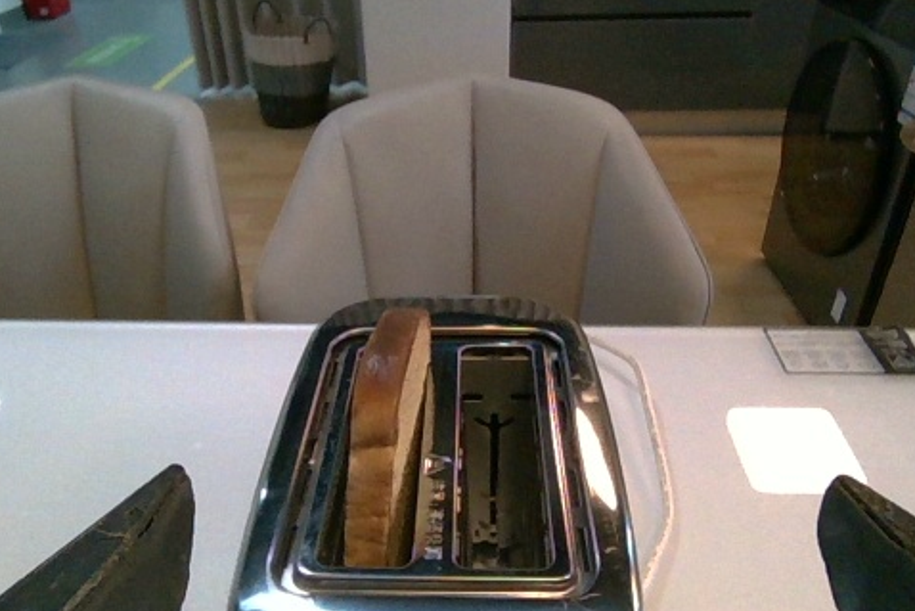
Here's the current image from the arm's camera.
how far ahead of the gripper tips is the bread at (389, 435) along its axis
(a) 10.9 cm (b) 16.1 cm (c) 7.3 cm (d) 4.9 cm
(b) 16.1 cm
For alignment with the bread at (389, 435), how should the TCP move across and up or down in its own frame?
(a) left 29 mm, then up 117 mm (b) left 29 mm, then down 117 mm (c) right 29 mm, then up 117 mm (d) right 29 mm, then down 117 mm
(b) left 29 mm, then down 117 mm
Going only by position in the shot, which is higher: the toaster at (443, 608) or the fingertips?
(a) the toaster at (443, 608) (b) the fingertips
(b) the fingertips
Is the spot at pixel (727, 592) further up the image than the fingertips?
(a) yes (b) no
(b) no
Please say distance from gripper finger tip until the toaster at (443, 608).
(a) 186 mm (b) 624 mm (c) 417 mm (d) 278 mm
(a) 186 mm
